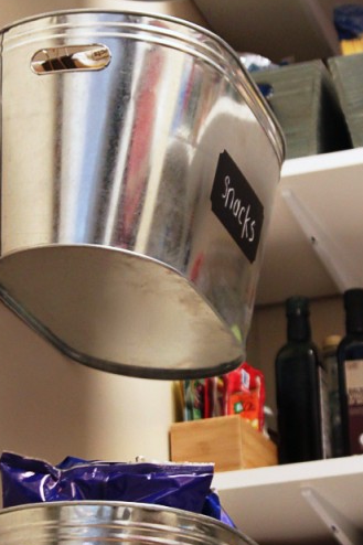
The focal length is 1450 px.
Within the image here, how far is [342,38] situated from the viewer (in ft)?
6.32

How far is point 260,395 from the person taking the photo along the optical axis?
1.79 m

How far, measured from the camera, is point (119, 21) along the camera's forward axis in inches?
50.2

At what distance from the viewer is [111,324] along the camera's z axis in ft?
4.64

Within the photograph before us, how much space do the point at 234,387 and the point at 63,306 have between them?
467 mm

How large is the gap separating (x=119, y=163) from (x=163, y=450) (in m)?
0.60

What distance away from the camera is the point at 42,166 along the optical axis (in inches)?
49.0

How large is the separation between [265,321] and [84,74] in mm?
945

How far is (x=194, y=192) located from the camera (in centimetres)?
128

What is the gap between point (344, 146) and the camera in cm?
194

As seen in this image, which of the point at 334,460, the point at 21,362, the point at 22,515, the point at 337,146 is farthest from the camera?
the point at 337,146

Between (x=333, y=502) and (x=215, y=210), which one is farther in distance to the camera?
(x=333, y=502)

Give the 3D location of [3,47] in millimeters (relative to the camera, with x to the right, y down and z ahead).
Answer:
(-161, -203, 1306)

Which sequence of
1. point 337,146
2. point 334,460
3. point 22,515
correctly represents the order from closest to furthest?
point 22,515 < point 334,460 < point 337,146

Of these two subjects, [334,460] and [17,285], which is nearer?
[17,285]

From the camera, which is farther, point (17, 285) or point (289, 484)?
point (289, 484)

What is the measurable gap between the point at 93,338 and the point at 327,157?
46 centimetres

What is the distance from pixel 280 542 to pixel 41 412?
574 mm

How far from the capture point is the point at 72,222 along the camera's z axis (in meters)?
1.22

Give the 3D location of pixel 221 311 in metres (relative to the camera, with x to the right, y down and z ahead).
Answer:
(0.04, 0.04, 1.35)

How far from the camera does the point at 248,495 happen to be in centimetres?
168

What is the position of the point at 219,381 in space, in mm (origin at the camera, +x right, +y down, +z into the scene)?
(47, 136, 1813)

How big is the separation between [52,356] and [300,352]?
52cm
